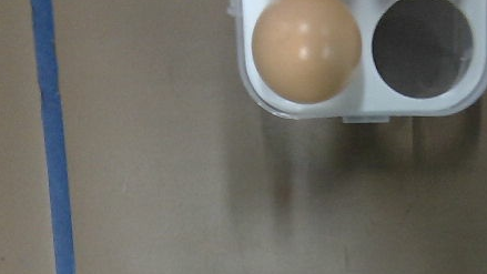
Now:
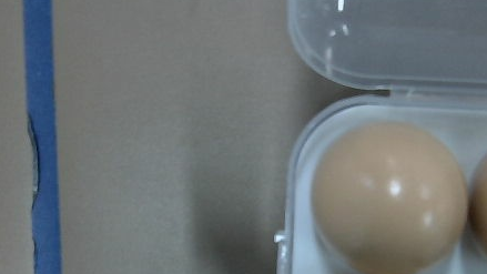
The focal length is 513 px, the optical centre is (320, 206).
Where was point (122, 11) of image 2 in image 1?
out of view
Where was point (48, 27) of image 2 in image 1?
out of view
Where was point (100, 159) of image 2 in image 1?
out of view
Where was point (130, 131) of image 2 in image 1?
out of view
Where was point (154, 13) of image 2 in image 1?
out of view
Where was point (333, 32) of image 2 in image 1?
out of view
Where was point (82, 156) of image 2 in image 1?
out of view
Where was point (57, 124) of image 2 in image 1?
out of view
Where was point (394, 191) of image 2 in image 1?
out of view
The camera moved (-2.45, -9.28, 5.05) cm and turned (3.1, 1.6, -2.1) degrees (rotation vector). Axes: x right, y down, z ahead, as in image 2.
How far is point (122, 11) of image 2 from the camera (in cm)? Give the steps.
Same point in image 1: out of view, so can't triangulate
Depth by eye ~ 17.3 cm
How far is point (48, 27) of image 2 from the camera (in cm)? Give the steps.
Same point in image 1: out of view, so can't triangulate
Depth by eye ~ 17.3 cm
